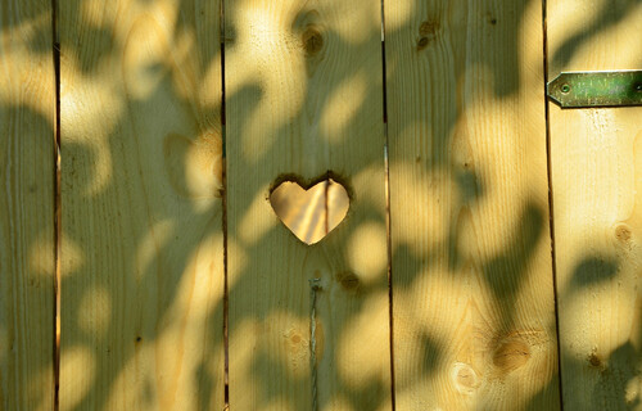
[request] Check: the heart cutout nearer than 100 cm to camera? (Y/N)
[reply] Y
[request] please estimate depth for pixel column 348, row 108
Report lengths in cm. Digits only.
[reply] 75.5
[request] Work out how far pixel column 462, row 275 is from the camera's viewpoint. Report lengths in cm. Digits only.
[reply] 75.4
[request] Where along the depth axis is pixel column 4, row 308, counting from the camera? Report lengths in cm. Digits only.
[reply] 74.1
[request] the depth at pixel column 351, row 239? Report lengths in cm. Digits only.
[reply] 75.2
[request] The heart cutout seen at column 310, row 208 is how far from pixel column 462, row 275? Report lengths in cm. Digits only.
[reply] 15.1
